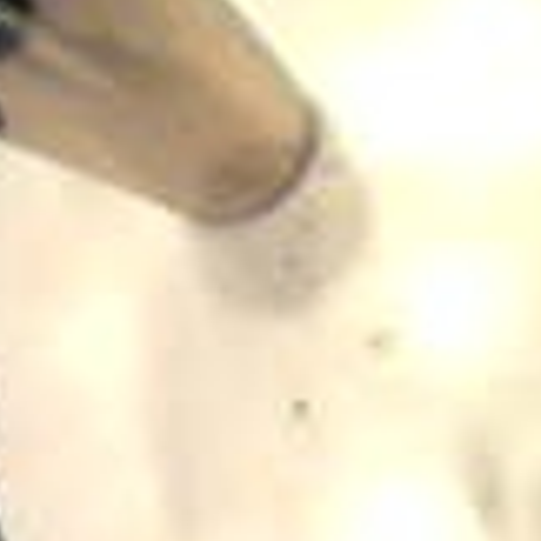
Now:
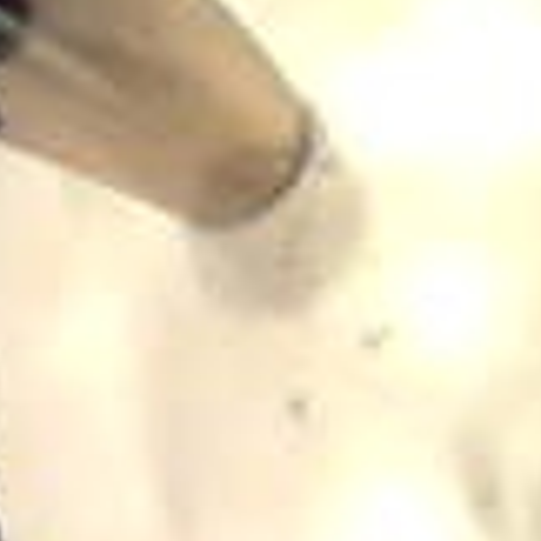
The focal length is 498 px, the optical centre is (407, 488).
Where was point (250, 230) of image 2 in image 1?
[252, 229]
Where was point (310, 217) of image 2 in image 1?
[312, 216]
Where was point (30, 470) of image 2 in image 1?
[32, 469]
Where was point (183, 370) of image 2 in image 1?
[185, 370]
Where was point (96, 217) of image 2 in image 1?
[100, 215]
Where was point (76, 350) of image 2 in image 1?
[79, 349]
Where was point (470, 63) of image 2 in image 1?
[475, 62]
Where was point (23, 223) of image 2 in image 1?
[26, 222]
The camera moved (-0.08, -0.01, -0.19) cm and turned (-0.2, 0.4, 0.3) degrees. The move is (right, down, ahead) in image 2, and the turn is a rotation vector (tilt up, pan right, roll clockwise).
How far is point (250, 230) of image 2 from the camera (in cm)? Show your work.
In image 1: (252, 229)
Lens distortion: too large to triangulate
Depth by eye ~ 26.2 cm
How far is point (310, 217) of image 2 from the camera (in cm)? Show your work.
In image 1: (312, 216)
Lens distortion: too large to triangulate
Depth by eye ~ 25.3 cm
